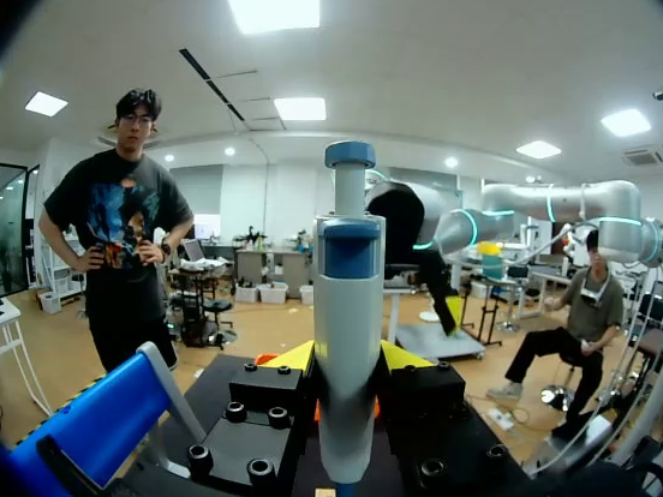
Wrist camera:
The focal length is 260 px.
How far off is the surface at (193, 313) from whoever took this picture?
(A) 1.37 m
(B) 2.31 m
(B) 2.31 m
how far away is the surface at (467, 131) from the surface at (517, 271)
(A) 0.65 m
(B) 2.09 m
(C) 1.17 m
(D) 0.37 m
(B) 2.09 m
Kindly provide the distance between the surface at (272, 275) and the surface at (429, 321).
(A) 0.58 m
(B) 1.20 m
(C) 5.14 m
(D) 2.48 m
(D) 2.48 m
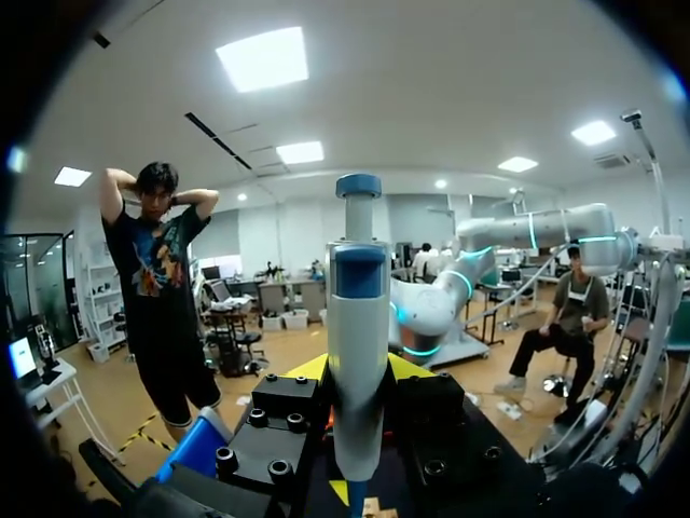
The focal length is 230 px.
How far off is the surface at (330, 218) from whoever took this picture?
(A) 5.19 m
(B) 9.90 m
(A) 5.19 m
how far away is the surface at (202, 114) from the surface at (214, 188)
(A) 1.24 m
(B) 4.21 m
(C) 2.28 m
(D) 0.67 m
(C) 2.28 m
Kindly provide the distance between the surface at (330, 218) and the surface at (302, 362).
(A) 1.32 m
(B) 2.16 m
(C) 5.80 m
(D) 3.54 m
(D) 3.54 m
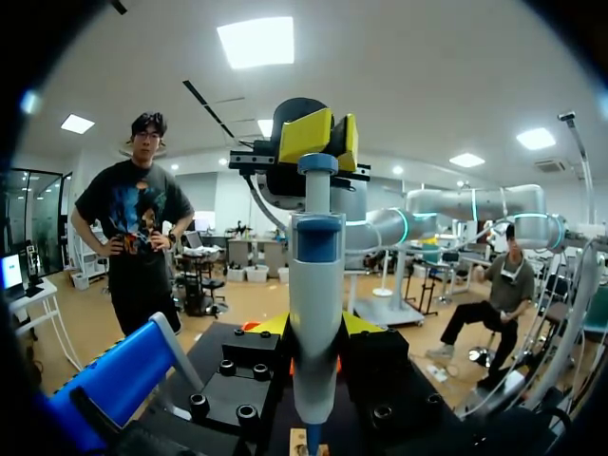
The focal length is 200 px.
How far off is the surface at (375, 161) from whoever took this picture?
(A) 4.07 m
(B) 7.09 m
(A) 4.07 m
how far away is the surface at (415, 291) from the surface at (400, 141)
(A) 2.73 m
(B) 10.52 m
(C) 5.36 m
(A) 2.73 m
Kindly provide the distance between the surface at (323, 75) and the surface at (375, 161).
(A) 5.24 m
(B) 2.83 m
(B) 2.83 m
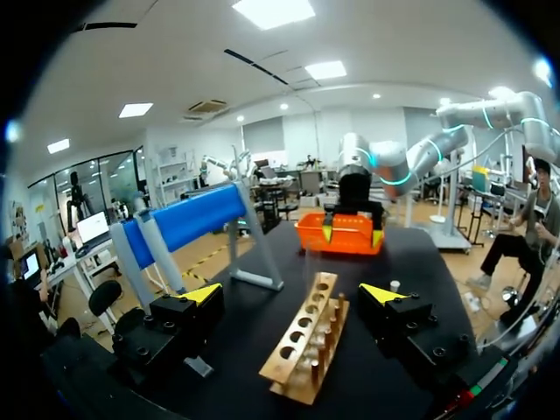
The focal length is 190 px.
How far off is the surface at (240, 94) from whoever took this picture?
(A) 6.85 m
(B) 3.13 m
(B) 3.13 m
how far away is the surface at (265, 144) from the surface at (376, 84)
(A) 4.05 m
(B) 7.02 m
(A) 4.05 m
Kindly provide the distance between the surface at (262, 181) and the surface at (349, 276).
(A) 1.05 m
(B) 0.51 m
(C) 0.24 m
(D) 2.17 m
(D) 2.17 m
